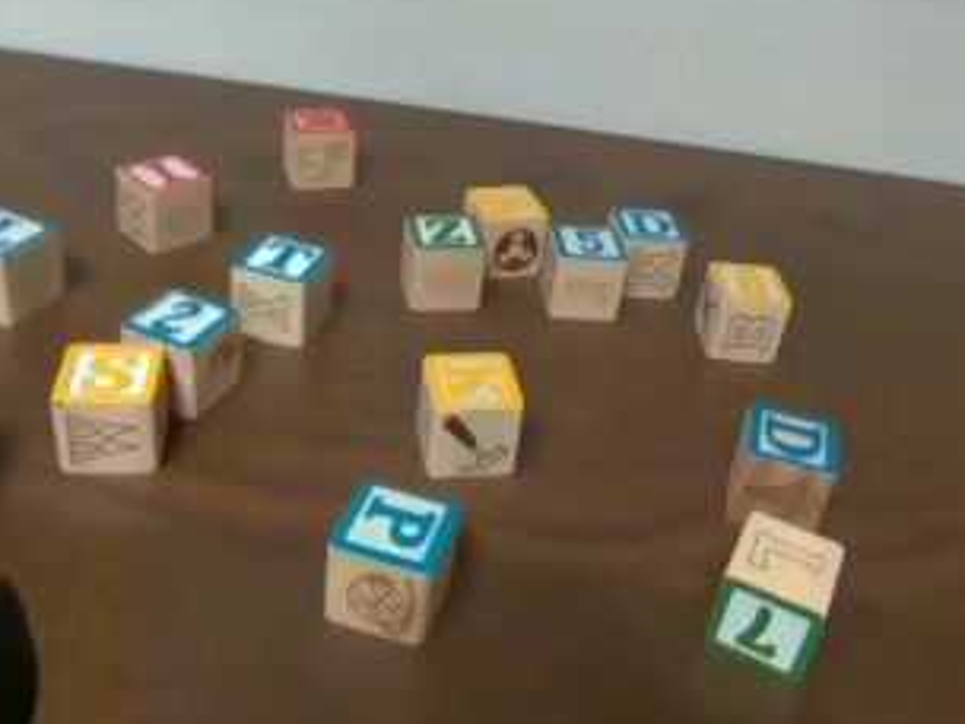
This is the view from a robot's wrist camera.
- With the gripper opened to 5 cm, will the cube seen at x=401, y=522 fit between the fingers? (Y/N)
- Y
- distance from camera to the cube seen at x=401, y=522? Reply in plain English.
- That's 28.7 cm.
